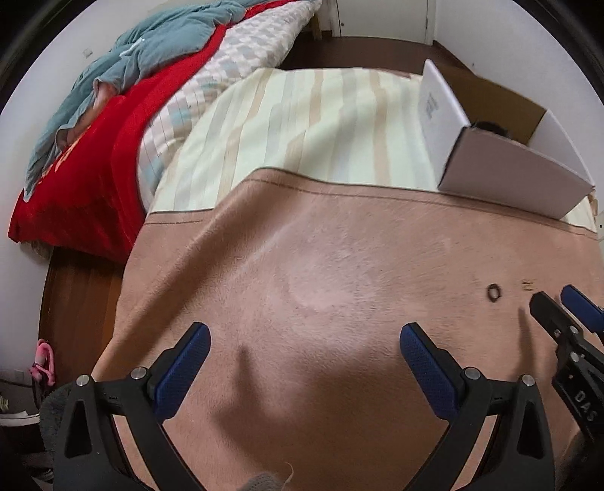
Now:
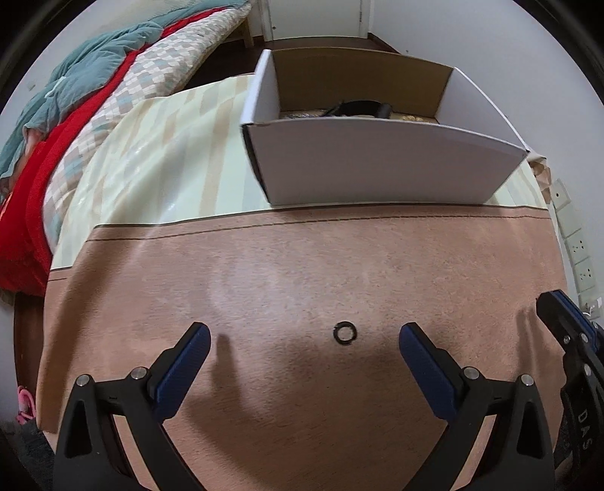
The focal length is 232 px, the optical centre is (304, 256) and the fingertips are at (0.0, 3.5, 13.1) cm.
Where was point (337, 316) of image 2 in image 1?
[489, 280]
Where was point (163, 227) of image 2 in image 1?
[337, 186]
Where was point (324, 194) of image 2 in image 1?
[478, 190]
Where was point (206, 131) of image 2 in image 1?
[370, 111]
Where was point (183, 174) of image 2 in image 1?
[353, 143]
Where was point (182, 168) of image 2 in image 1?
[353, 137]
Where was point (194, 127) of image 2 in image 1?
[359, 104]
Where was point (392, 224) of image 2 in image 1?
[513, 222]
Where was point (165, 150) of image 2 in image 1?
[338, 116]
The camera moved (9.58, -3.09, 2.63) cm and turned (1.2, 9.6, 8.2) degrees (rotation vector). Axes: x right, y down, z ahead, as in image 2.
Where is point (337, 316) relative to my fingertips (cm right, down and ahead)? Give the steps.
Same point in image 1: (489, 280)
Lens distortion: too large to triangulate
Depth ≈ 12.6 cm
Right of the camera ≈ 1.9 cm
Down from the camera ≈ 3.4 cm
From the fingertips = (right, down, depth) - fingertips = (1.9, 3.4, 12.6) - (0.0, 3.5, 13.1) = (1.9, -0.1, -0.5) cm
Between the fingers? yes
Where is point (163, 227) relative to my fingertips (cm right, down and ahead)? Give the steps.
Same point in image 1: (337, 186)
Lens distortion: too large to triangulate
Depth ≈ 15.3 cm
Right of the camera ≈ -10.8 cm
Down from the camera ≈ -2.2 cm
From the fingertips = (right, down, depth) - fingertips = (-10.8, -2.2, 15.3) - (0.0, 3.5, 13.1) = (-10.8, -5.7, 2.2) cm
Between the fingers? no
